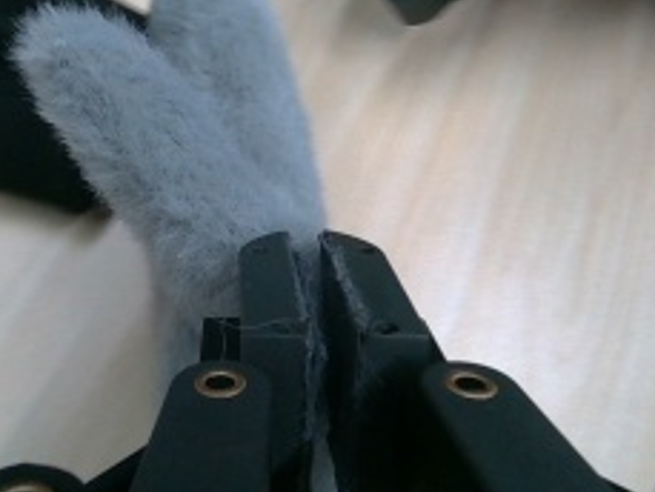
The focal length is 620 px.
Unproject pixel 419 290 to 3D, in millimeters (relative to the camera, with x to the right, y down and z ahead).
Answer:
(30, 15, 211)

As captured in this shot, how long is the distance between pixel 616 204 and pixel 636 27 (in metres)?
0.111

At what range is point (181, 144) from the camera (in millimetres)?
130

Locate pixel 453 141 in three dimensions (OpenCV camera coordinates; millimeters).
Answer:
(48, -40, 247)

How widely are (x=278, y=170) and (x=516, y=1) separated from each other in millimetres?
203

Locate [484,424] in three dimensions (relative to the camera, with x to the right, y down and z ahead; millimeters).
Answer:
(16, 19, 67)

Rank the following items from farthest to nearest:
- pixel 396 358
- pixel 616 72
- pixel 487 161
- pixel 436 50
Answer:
pixel 616 72, pixel 436 50, pixel 487 161, pixel 396 358

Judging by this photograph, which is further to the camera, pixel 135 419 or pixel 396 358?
pixel 135 419

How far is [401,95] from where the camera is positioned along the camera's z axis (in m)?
0.252

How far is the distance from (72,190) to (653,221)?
0.214 metres

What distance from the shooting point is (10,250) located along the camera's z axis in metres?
0.178

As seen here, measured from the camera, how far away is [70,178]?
0.178 metres

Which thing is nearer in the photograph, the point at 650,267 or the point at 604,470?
the point at 604,470

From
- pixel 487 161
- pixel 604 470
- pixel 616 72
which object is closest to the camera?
pixel 604 470

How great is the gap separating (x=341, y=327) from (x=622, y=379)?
162 mm

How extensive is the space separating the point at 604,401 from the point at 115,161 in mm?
172

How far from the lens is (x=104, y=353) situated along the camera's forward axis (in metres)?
0.172

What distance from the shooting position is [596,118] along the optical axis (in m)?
0.275

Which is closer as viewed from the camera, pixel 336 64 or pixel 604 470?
pixel 604 470

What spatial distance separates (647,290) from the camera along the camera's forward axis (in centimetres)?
23.7

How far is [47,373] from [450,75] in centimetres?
19.4

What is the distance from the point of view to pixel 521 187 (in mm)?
245

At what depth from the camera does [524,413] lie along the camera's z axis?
70 millimetres
